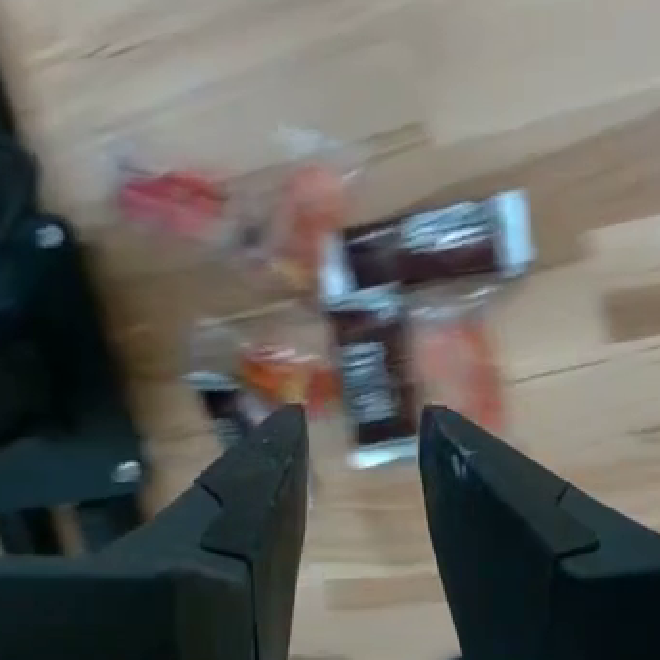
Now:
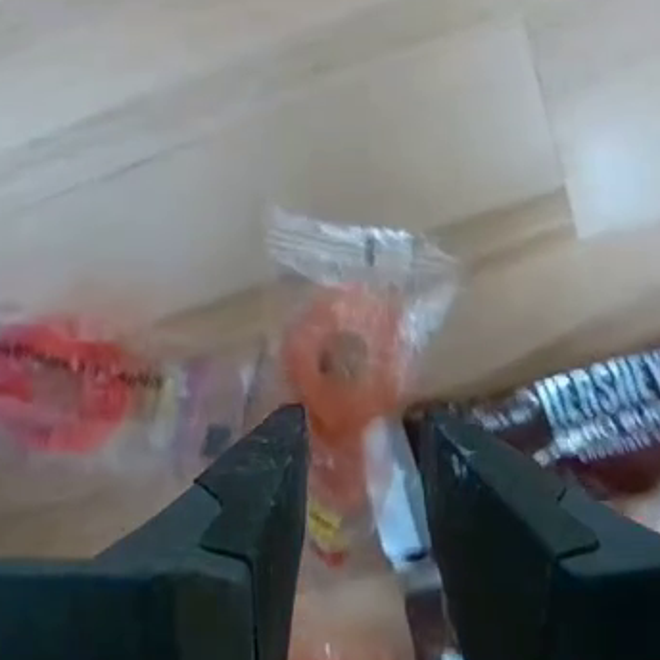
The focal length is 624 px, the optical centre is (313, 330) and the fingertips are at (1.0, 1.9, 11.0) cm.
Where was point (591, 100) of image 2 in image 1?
[439, 76]
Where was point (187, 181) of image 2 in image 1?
[248, 110]
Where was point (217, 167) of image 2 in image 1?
[261, 105]
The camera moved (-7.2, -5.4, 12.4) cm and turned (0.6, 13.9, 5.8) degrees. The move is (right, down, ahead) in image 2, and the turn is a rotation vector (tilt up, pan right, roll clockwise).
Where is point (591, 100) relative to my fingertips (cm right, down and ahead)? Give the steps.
In image 1: (439, 76)
Lens distortion: small
Without the rotation = (439, 76) rotated by (-0.6, -13.9, -5.8) degrees = (261, 83)
Shift in x = 261 - 591 = -330 px
Pixels from centre = 261 - 313 = -52 px
Depth = (focal length × move right - pixels from centre × move ahead) / shift = (624 × (-7.2) - (-52) × 12.4) / (-330) = (-4492.8 - (-644.8)) / (-330) = -3848 / (-330) = 11.7 cm
Right of the camera = (x - centre x) × depth / focal length = (591 - 313) × 11.7 / 624 = 5.2 cm
Down from the camera = (y - centre y) × depth / focal length = (100 - 330) × 11.7 / 624 = -4.3 cm
From the fingertips = (right, down, depth) - fingertips = (5.2, -4.3, 11.7) - (1.0, 1.9, 11.0) = (4.2, -6.2, 0.7) cm
Between the fingers? no
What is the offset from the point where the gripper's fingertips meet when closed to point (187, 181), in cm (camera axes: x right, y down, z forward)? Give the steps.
In image 1: (248, 110)
Lens distortion: small
Without the rotation = (248, 110) rotated by (-0.6, -13.9, -5.8) degrees = (65, 120)
Shift in x = 65 - 187 = -122 px
Pixels from centre = 65 - 313 = -248 px
Depth = (focal length × move right - pixels from centre × move ahead) / shift = (624 × (-7.2) - (-248) × 12.4) / (-122) = (-4492.8 - (-3075.2)) / (-122) = -1417.6 / (-122) = 11.6 cm
Right of the camera = (x - centre x) × depth / focal length = (187 - 313) × 11.6 / 624 = -2.3 cm
Down from the camera = (y - centre y) × depth / focal length = (181 - 330) × 11.6 / 624 = -2.8 cm
From the fingertips = (right, down, depth) - fingertips = (-2.3, -2.8, 11.6) - (1.0, 1.9, 11.0) = (-3.3, -4.7, 0.6) cm
Between the fingers? no
